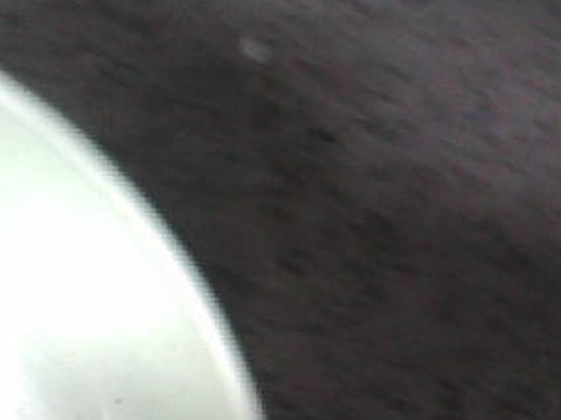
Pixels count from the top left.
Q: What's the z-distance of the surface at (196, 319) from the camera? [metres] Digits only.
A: 0.134
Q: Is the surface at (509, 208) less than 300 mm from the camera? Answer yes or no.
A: Yes.
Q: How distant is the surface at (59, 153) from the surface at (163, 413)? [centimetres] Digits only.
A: 4.0
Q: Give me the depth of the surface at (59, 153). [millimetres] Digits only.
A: 133
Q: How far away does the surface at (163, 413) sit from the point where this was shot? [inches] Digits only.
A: 5.5
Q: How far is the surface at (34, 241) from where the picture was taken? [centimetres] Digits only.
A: 14.2
